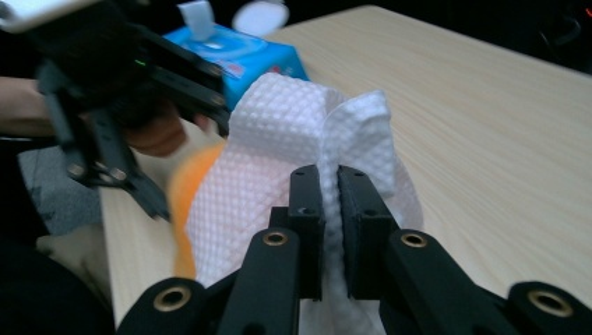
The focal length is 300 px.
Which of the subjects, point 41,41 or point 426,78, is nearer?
point 41,41

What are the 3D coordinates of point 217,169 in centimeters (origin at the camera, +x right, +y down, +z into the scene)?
(-3.4, 0.1, 13.1)

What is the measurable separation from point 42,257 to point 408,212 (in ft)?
1.227

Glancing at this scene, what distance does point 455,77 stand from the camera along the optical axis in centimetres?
42.5

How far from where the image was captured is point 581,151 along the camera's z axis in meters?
0.301

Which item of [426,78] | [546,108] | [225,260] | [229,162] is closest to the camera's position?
[225,260]

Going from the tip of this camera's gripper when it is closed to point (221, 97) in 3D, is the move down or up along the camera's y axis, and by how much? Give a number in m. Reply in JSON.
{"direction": "up", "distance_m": 0.051}

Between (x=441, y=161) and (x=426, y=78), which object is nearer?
(x=441, y=161)

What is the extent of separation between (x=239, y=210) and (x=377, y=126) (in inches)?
2.39

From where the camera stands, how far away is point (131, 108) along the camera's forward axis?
7.76 inches

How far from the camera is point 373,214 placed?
0.247 feet

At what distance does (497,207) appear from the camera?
0.854ft

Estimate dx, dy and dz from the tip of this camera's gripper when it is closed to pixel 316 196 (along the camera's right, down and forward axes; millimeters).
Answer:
(-3, 1, -30)

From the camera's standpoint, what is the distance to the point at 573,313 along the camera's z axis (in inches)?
1.96

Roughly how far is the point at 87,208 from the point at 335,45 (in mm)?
1198

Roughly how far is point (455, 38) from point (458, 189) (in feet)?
1.206

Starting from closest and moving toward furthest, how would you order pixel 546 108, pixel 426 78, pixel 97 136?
pixel 97 136 → pixel 546 108 → pixel 426 78

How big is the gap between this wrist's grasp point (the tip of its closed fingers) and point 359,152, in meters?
0.019

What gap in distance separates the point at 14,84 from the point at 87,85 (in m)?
0.168

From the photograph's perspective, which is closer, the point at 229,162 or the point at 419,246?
the point at 419,246

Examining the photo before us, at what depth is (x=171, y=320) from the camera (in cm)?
5.0

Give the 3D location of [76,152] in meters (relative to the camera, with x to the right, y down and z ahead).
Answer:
(-0.122, -0.008, 0.167)

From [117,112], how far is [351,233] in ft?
0.572

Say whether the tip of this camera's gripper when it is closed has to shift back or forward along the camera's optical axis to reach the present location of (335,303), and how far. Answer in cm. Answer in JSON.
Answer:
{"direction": "back", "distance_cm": 2.8}

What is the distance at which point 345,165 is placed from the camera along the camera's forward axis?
111 millimetres

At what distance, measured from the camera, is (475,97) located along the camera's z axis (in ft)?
1.262

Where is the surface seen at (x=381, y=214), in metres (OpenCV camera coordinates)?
(0.021, 0.011, 0.073)
